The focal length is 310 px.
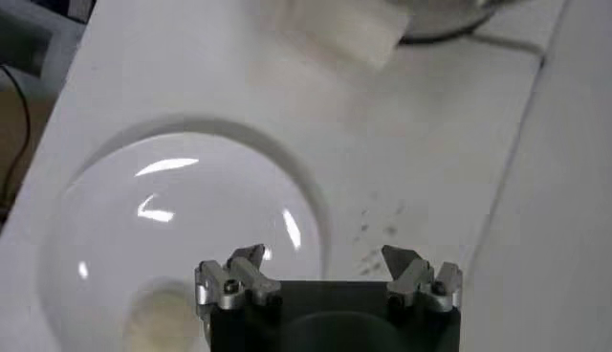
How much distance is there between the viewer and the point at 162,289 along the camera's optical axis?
38.9 centimetres

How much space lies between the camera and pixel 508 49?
478 mm

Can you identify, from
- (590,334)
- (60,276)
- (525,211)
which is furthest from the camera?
(525,211)

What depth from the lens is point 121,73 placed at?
0.37 metres

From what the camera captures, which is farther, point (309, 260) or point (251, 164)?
point (309, 260)

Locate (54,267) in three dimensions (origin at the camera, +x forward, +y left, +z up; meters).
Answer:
(0.350, 0.287, -0.101)

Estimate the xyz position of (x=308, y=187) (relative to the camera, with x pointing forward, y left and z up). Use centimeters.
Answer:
(42.6, 0.2, -1.4)

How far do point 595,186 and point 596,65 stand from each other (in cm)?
17.7

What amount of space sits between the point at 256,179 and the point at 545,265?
0.37 m

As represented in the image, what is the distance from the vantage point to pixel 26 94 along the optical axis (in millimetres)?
797

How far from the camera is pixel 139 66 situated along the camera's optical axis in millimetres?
372

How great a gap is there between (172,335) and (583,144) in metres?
0.56

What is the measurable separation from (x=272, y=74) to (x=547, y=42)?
44.2 centimetres

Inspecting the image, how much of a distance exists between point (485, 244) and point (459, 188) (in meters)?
0.10

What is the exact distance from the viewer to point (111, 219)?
1.201 feet

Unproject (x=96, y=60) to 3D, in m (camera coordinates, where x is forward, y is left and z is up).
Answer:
(0.362, 0.249, 0.136)

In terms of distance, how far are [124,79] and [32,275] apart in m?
0.25

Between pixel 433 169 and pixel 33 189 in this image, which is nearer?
pixel 33 189

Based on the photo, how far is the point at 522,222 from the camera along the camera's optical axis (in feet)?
1.41

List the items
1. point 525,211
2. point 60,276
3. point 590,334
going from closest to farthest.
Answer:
point 590,334, point 60,276, point 525,211

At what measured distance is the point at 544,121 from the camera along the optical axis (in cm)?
45.7

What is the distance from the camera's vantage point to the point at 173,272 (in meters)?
0.39

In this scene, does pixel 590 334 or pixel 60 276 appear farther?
pixel 60 276
